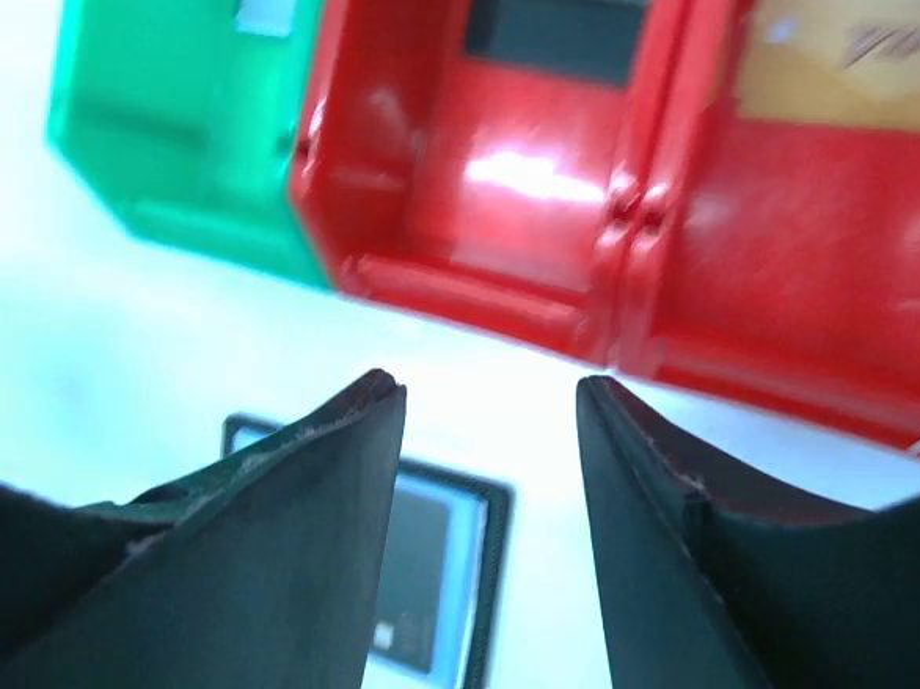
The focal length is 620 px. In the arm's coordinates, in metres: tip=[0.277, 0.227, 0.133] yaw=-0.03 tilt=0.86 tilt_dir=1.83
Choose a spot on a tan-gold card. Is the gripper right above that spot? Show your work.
Tan-gold card: at (856, 44)
Going straight down, the gripper lands at: (566, 345)
Error right in the picture ≈ 0.101 m
Error up in the picture ≈ 0.113 m
Picture right, in the arm's axes = (cos(yaw), sin(yaw)) = (cos(-0.03), sin(-0.03)) = (1.000, -0.030)
Picture up, in the arm's axes = (-sin(yaw), cos(yaw)) = (0.030, 1.000)
Move = error right * picture right + error up * picture up = 0.101 * (1.000, -0.030) + 0.113 * (0.030, 1.000) = (0.104, 0.110) m
Target = tip + move = (0.277, 0.227) + (0.104, 0.110) = (0.381, 0.337) m
Distance to move = sqrt(0.104^2 + 0.110^2) = 0.151 m
Lined up (within 0.02 m)? 0.151 >= 0.02, so no
